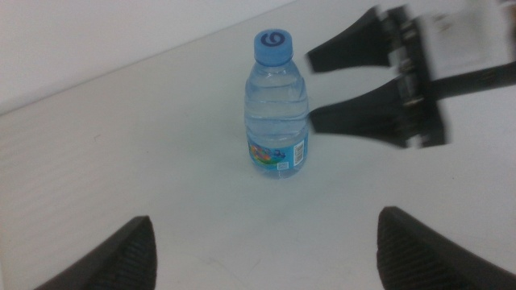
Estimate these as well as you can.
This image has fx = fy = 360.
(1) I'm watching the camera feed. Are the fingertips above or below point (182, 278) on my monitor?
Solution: In the picture, the fingertips are above point (182, 278).
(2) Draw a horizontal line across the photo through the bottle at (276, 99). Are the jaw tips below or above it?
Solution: In the photo, the jaw tips are below the bottle at (276, 99).
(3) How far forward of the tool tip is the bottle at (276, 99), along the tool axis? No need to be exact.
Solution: About 8 in, forward only.
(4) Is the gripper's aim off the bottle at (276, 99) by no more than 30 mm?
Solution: Yes
